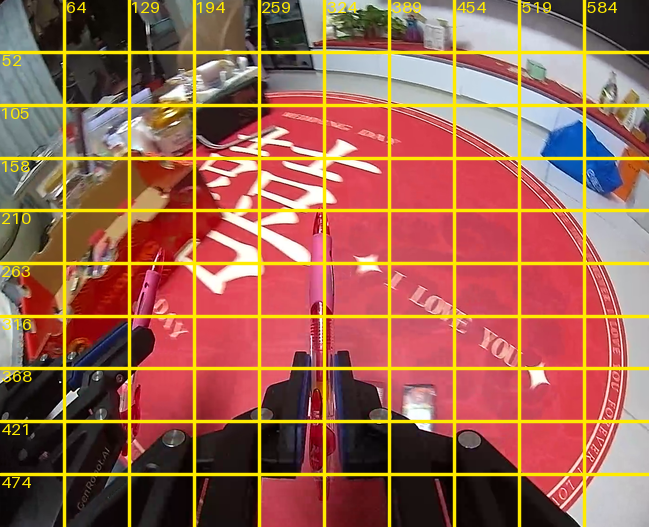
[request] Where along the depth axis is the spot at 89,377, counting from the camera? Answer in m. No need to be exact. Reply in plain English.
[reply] That's 0.10 metres.
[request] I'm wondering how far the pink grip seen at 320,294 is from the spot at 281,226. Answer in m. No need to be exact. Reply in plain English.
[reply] ~0.21 metres
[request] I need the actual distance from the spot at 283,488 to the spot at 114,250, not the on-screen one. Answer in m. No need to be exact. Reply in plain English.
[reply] That's roughly 0.27 metres.
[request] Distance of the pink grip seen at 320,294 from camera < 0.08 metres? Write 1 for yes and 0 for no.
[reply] 0
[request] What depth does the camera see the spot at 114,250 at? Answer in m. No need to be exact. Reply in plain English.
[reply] Somewhere near 0.23 metres.
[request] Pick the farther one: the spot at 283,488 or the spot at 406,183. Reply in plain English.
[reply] The spot at 406,183 is further away.
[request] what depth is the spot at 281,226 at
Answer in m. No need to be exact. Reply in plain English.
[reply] Maybe 0.33 metres.
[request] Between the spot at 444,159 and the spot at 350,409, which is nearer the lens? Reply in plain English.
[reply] Looks like the spot at 350,409.
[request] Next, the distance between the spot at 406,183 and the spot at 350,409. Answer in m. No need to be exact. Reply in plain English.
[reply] Close to 0.32 metres.
